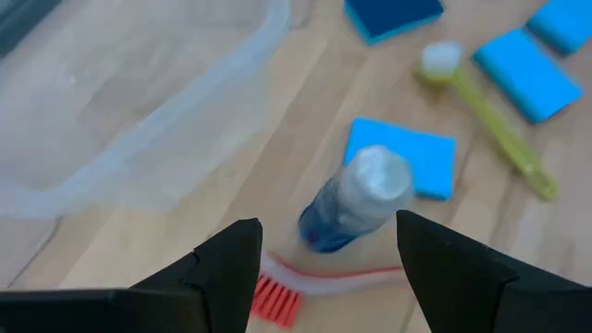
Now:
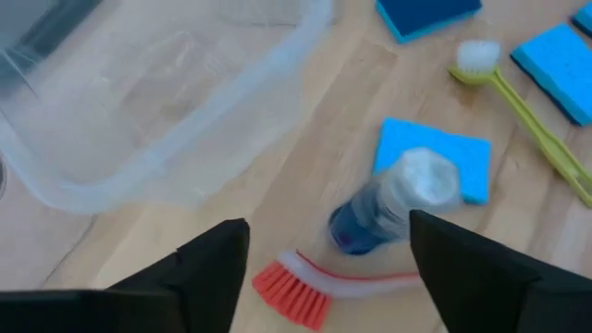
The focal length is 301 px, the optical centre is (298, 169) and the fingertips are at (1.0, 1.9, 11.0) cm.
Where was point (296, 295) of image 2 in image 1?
[268, 294]
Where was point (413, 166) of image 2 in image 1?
[367, 163]
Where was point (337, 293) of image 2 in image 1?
[308, 291]
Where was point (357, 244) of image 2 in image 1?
[325, 242]
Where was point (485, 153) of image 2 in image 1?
[448, 150]
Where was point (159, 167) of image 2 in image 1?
[125, 164]
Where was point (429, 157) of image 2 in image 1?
[384, 154]
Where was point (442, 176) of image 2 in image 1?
[396, 172]
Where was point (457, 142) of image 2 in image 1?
[422, 140]
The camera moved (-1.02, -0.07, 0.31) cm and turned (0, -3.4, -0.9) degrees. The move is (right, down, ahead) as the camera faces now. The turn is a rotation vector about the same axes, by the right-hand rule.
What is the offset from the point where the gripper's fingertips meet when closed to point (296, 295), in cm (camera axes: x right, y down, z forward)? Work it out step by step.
Match in image 1: (268, 294)
Lens distortion: small
Corrected for the turn = (268, 294) rotated by (0, 3.4, 0.9) degrees = (284, 293)
Shift in x = 284 − 296 = -12 px
Pixels from centre = 284 − 298 = -14 px
Depth = (focal length × move right − pixels from centre × move ahead) / shift = (301 × (-1.02) − (-14) × 0.31) / (-12) = (-307.02 − (-4.34)) / (-12) = -302.68 / (-12) = 25.2 cm
Right of the camera = (x − centre x) × depth / focal length = (296 − 298) × 25.2 / 301 = -0.2 cm
Down from the camera = (y − centre y) × depth / focal length = (295 − 169) × 25.2 / 301 = 10.5 cm
Offset = (right, down, depth) − fingertips = (-0.2, 10.5, 25.2) − (1.0, 1.9, 11.0) = (-1.2, 8.6, 14.2) cm
If I closed now, would that point be between the fingertips? no
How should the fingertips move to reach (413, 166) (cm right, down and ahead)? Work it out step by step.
Match in image 1: (367, 163)
Lens distortion: small
Corrected for the turn = (367, 163) rotated by (0, 3.4, 0.9) degrees = (386, 164)
Shift in x = 386 − 413 = -27 px
Pixels from centre = 386 − 298 = 88 px
Depth = (focal length × move right − pixels from centre × move ahead) / shift = (301 × (-1.02) − 88 × 0.31) / (-27) = (-307.02 − 27.28) / (-27) = -334.3 / (-27) = 12.4 cm
Right of the camera = (x − centre x) × depth / focal length = (413 − 298) × 12.4 / 301 = 4.7 cm
Down from the camera = (y − centre y) × depth / focal length = (166 − 169) × 12.4 / 301 = -0.1 cm
Offset = (right, down, depth) − fingertips = (4.7, -0.1, 12.4) − (1.0, 1.9, 11.0) = (3.7, -2.0, 1.4) cm
If I closed now, would that point be between the fingertips? no
